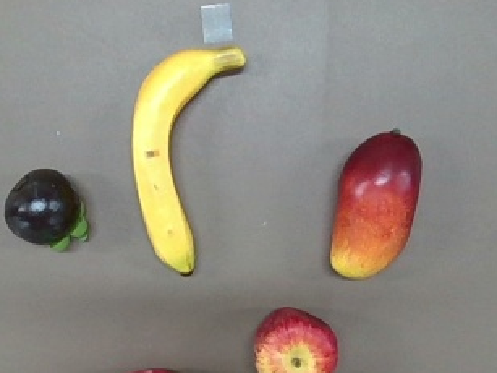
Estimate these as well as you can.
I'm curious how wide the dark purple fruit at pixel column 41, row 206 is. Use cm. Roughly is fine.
6 cm
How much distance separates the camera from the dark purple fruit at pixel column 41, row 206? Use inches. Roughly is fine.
20 in
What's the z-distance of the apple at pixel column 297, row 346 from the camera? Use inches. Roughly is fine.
20 in
